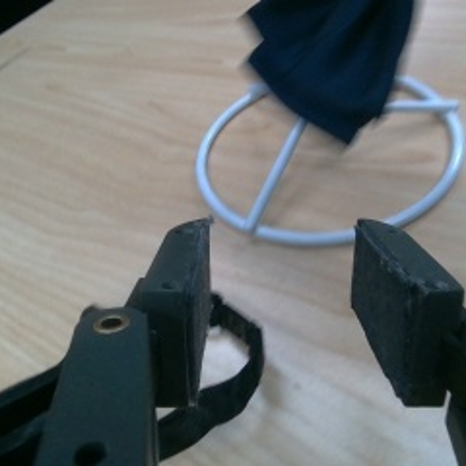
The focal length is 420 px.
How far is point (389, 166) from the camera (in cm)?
20.6
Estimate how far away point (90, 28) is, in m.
0.411
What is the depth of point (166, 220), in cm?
21.5
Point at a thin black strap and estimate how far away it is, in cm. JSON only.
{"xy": [220, 410], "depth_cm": 14.1}
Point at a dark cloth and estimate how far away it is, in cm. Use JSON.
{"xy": [323, 61], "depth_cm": 13.0}
